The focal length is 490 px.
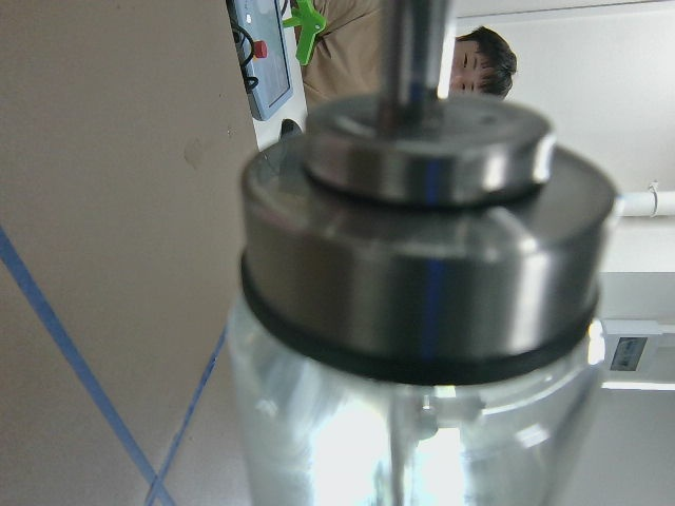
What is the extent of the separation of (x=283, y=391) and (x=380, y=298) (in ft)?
0.24

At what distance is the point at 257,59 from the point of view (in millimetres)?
856

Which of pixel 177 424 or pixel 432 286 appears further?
pixel 177 424

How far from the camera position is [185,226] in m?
0.45

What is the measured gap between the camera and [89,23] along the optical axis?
1.066ft

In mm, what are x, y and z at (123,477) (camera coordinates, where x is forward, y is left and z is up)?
(356, 157, -165)

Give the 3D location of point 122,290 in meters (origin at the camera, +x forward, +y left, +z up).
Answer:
(0.358, 0.158, -0.029)

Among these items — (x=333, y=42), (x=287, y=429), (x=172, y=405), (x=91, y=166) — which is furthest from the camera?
(x=333, y=42)

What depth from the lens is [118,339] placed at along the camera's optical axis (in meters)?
0.35

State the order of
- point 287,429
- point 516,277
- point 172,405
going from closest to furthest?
point 287,429 → point 516,277 → point 172,405

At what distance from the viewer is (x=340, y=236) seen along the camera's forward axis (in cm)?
26.8

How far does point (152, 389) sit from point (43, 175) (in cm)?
19.2

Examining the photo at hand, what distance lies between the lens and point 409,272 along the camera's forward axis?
10.26 inches

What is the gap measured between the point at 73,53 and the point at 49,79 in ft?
0.10

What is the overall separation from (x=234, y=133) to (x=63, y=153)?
0.28m

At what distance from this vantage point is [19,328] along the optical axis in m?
0.27

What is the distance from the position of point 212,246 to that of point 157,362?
0.14 meters

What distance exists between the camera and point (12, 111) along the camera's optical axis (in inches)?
10.38

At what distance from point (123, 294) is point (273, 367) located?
0.490 ft

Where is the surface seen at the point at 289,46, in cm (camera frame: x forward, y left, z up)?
(104.9, 10.6, 44.0)

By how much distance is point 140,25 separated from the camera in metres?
0.38

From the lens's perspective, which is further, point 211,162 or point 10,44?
point 211,162

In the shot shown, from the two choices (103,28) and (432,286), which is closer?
(432,286)
